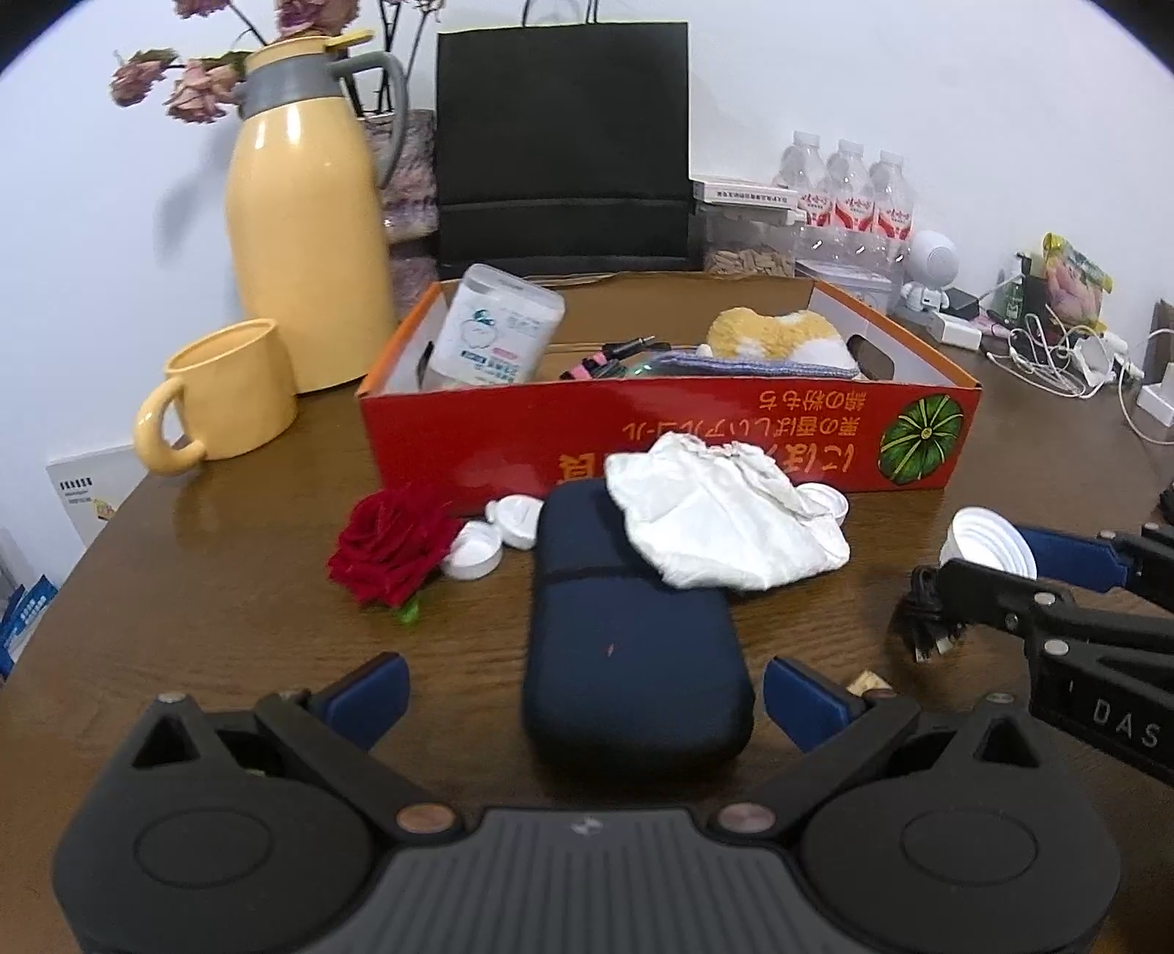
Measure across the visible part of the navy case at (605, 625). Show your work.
Real size ~ 7.0 cm
Endpoints: (531, 619), (736, 637)
Size in pixels = sqrt((736 - 531)**2 + (637 - 619)**2) = 206 px
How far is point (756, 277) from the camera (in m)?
0.413
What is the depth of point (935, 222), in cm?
56.3
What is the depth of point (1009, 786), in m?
0.053
